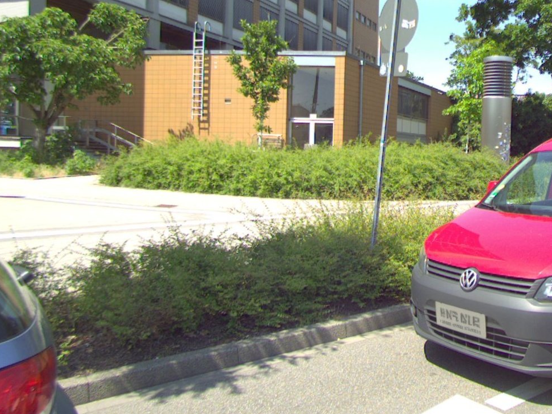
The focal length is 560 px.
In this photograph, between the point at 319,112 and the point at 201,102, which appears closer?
the point at 201,102

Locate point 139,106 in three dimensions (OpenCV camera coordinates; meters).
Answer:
(-6.04, -4.39, 26.05)

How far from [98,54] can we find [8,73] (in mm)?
3134

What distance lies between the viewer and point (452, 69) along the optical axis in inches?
833

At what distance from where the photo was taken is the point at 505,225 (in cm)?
389

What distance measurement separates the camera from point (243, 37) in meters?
16.9

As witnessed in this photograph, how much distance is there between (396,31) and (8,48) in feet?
64.2

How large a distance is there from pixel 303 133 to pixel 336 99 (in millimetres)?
3217

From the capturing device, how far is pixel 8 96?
21587 millimetres

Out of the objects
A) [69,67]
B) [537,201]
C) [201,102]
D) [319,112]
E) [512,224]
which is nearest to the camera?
[512,224]

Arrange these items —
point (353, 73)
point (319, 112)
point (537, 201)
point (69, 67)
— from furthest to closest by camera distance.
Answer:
point (319, 112), point (353, 73), point (69, 67), point (537, 201)

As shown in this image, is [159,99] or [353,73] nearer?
[353,73]

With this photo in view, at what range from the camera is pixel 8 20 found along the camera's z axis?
70.1 ft

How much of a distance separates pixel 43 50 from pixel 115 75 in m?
2.39

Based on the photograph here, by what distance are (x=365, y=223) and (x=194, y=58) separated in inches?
782

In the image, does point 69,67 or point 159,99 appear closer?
point 69,67

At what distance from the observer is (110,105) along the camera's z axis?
26641 millimetres

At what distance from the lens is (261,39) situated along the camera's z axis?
17.1 m

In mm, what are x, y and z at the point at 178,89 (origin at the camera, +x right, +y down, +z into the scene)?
(-4200, -5016, 25190)

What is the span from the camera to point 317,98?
86.1 feet

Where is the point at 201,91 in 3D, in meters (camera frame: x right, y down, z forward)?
(-3.12, -4.78, 24.47)

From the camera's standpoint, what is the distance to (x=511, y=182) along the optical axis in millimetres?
4802

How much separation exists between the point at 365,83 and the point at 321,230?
19.7 meters
